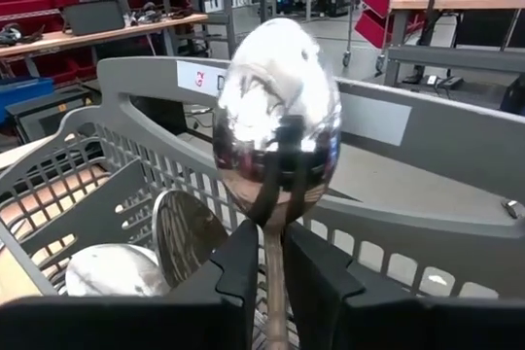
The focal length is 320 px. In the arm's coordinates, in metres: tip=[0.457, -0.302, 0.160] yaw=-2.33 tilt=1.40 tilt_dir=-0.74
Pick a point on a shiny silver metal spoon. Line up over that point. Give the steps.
Shiny silver metal spoon: pixel (276, 122)
Going straight down, the gripper lands at: (270, 229)
Gap right in the image ≈ 0.004 m
Gap up in the image ≈ -0.006 m (measured in the arm's xy plane; from this camera angle, the point appears above the landing spot)
Image right, in the arm's axes = (cos(yaw), sin(yaw)) = (cos(-2.33), sin(-2.33)) = (-0.688, -0.725)
Image up, in the arm's axes = (-sin(yaw), cos(yaw)) = (0.725, -0.688)
Move = gap right × image right + gap up × image up = 0.004 × (-0.688, -0.725) + (-0.006) × (0.725, -0.688) = (-0.007, 0.001) m
Goal = tip + move = (0.457, -0.302) + (-0.007, 0.001) = (0.450, -0.301) m
Distance to move = √((-0.007)² + 0.001²) = 0.007 m
Lined up already (within 0.02 m)? 0.007 < 0.02, so yes
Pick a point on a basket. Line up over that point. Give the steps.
Basket: pixel (113, 159)
Going straight down, the gripper lands at: (270, 229)
Gap right in the image ≈ -0.116 m
Gap up in the image ≈ 0.137 m
Image right, in the arm's axes = (cos(yaw), sin(yaw)) = (cos(-2.33), sin(-2.33)) = (-0.688, -0.725)
Image up, in the arm's axes = (-sin(yaw), cos(yaw)) = (0.725, -0.688)
Move = gap right × image right + gap up × image up = -0.116 × (-0.688, -0.725) + 0.137 × (0.725, -0.688) = (0.179, -0.010) m
Goal = tip + move = (0.457, -0.302) + (0.179, -0.010) = (0.636, -0.312) m
Distance to move = √(0.179² + (-0.010)²) = 0.179 m
Lined up already (within 0.02 m)? 0.179 ≥ 0.02, so no
